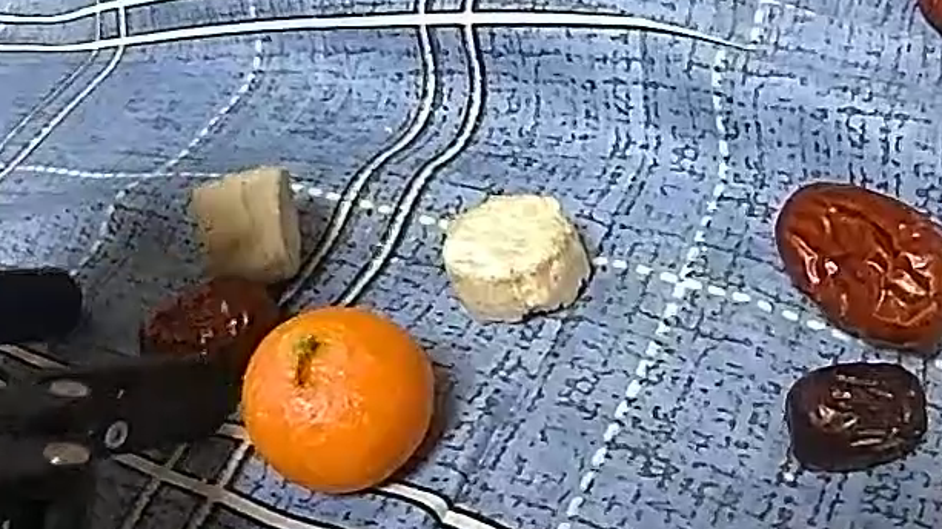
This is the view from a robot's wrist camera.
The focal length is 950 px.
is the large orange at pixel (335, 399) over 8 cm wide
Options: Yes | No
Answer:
No
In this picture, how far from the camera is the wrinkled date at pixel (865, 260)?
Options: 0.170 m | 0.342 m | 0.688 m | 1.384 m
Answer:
0.170 m
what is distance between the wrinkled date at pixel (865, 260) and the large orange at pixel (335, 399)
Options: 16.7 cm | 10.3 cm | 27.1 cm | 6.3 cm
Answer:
10.3 cm
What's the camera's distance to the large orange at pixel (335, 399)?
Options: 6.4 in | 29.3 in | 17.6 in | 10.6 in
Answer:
6.4 in
